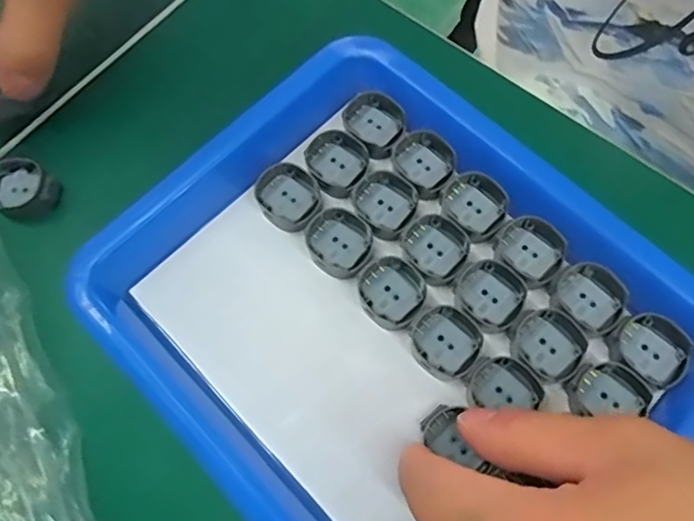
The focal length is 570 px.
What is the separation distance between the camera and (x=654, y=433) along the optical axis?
0.499 ft

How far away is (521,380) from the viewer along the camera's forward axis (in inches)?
8.46

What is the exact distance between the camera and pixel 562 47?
0.267 m

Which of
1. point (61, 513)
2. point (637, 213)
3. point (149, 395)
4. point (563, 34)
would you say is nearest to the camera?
point (61, 513)

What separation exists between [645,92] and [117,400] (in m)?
0.265

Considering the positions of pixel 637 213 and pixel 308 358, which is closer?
pixel 308 358

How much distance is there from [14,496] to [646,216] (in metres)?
0.319

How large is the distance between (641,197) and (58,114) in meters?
0.307

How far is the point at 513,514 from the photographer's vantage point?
0.144m

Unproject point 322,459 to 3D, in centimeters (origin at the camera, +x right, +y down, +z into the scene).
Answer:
(-1.0, 8.0, 22.9)

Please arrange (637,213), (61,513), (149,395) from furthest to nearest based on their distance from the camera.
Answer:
(637,213) → (149,395) → (61,513)

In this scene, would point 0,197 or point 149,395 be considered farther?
point 0,197

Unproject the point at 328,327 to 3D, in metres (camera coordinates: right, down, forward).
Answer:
(-0.008, 0.029, 0.244)

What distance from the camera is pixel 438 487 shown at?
0.167 metres

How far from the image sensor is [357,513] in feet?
0.706

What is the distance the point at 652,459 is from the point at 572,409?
70 mm

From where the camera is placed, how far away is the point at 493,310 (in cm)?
22.5

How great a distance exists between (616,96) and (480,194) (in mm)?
88

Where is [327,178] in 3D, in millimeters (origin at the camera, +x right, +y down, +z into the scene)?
(-8, -36, 251)

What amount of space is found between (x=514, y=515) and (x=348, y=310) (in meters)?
0.116

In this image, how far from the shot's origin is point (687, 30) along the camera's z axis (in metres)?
0.219

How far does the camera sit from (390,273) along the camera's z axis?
0.767 ft

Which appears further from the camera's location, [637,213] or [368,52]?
[637,213]
